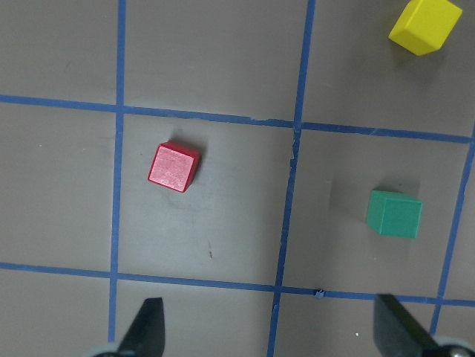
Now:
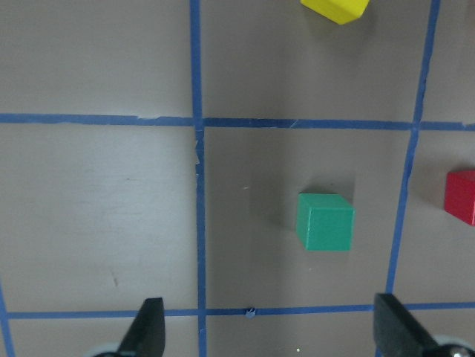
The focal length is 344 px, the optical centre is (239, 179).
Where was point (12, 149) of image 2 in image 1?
[149, 135]
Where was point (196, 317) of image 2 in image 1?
[272, 293]
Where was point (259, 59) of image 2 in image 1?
[351, 78]
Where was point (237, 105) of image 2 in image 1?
[329, 114]
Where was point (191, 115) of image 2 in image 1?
[292, 119]
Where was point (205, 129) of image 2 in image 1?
[302, 131]
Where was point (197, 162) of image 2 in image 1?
[292, 157]
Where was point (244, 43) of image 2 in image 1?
[341, 65]
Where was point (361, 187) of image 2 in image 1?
[424, 189]
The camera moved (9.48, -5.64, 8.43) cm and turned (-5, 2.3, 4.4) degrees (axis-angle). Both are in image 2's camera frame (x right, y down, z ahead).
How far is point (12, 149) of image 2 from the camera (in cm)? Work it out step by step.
Same point in image 1: (149, 135)
Lens distortion: small
Without the rotation = (149, 135) rotated by (5, -2.3, -4.4) degrees = (128, 111)
Disparity in x = 128 - 12 = 116 px
Pixels from centre = 128 - 239 = -111 px
Depth = (focal length × move right - pixels from centre × move ahead) / disparity = (344 × 9.48 - (-111) × 8.43) / 116 = (3261.12 - (-935.73)) / 116 = 4196.85 / 116 = 36.2 cm
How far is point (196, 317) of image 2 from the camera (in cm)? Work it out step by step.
Same point in image 1: (272, 293)
Lens distortion: small
Without the rotation = (272, 293) rotated by (5, -2.3, -4.4) degrees = (265, 258)
Disparity in x = 265 - 196 = 69 px
Pixels from centre = 265 - 239 = 26 px
Depth = (focal length × move right - pixels from centre × move ahead) / disparity = (344 × 9.48 - 26 × 8.43) / 69 = (3261.12 - 219.18) / 69 = 3041.94 / 69 = 44.1 cm
